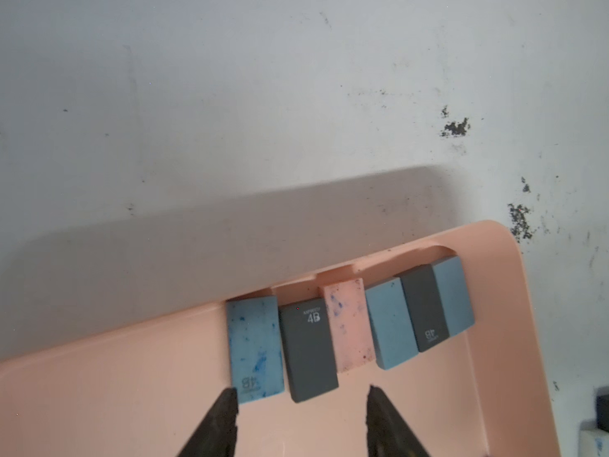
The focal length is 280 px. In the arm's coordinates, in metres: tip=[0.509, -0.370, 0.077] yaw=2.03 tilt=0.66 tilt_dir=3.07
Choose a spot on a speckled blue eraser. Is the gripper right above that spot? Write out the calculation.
Speckled blue eraser: pixel (253, 328)
Spot straight below the gripper: (268, 363)
Gap right in the picture ≈ -0.007 m
Gap up in the picture ≈ 0.016 m
Picture right, in the arm's axes = (cos(yaw), sin(yaw)) = (cos(2.03), sin(2.03)) = (-0.443, 0.896)
Picture up, in the arm's axes = (-sin(yaw), cos(yaw)) = (-0.896, -0.443)
Move = gap right × picture right + gap up × picture up = -0.007 × (-0.443, 0.896) + 0.016 × (-0.896, -0.443) = (-0.011, -0.013) m
New position = tip + move = (0.509, -0.370) + (-0.011, -0.013) = (0.498, -0.383) m
Length of the move = √((-0.011)² + (-0.013)²) = 0.017 m
Lined up (within 0.02 m)? 0.017 < 0.02, so yes
